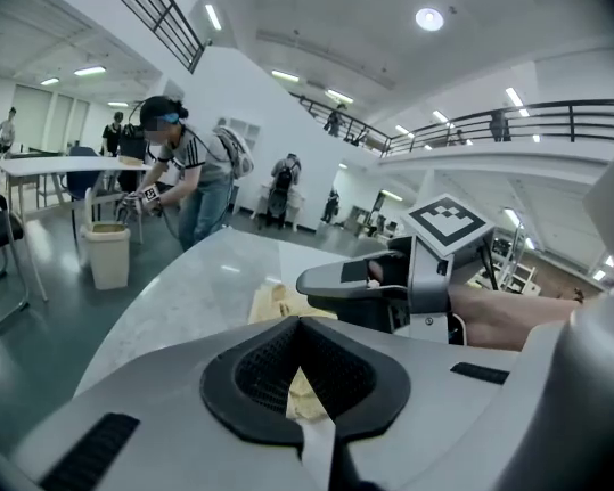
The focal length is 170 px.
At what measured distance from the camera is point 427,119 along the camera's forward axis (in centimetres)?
471.7

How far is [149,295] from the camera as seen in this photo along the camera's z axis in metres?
0.19

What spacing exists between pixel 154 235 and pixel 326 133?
3760 millimetres

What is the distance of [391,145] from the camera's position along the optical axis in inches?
199.70

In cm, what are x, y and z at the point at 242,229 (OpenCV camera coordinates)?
(-104.0, -24.9, 263.6)

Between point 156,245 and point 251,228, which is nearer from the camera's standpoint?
point 156,245

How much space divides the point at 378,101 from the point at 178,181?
8034 mm

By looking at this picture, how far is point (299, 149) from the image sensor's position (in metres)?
3.40

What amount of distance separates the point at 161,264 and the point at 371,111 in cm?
911.9

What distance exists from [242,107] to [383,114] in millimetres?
5746

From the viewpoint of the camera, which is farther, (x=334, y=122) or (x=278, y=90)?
(x=334, y=122)

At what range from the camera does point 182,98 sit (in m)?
2.45

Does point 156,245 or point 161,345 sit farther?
point 156,245

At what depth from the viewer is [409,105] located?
4.12 m

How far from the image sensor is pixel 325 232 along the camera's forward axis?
452.7 cm

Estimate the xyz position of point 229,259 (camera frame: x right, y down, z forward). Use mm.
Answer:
(-177, 33, 373)

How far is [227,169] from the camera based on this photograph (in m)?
1.00

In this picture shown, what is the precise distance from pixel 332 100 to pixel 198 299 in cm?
908.9

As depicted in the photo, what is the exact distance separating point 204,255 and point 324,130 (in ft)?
13.28

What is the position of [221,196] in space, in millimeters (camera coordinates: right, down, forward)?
(-581, -330, 1060)

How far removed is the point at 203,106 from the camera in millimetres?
2600

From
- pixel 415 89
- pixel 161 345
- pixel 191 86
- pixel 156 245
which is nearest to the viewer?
pixel 161 345

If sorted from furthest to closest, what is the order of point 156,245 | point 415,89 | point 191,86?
point 415,89
point 191,86
point 156,245
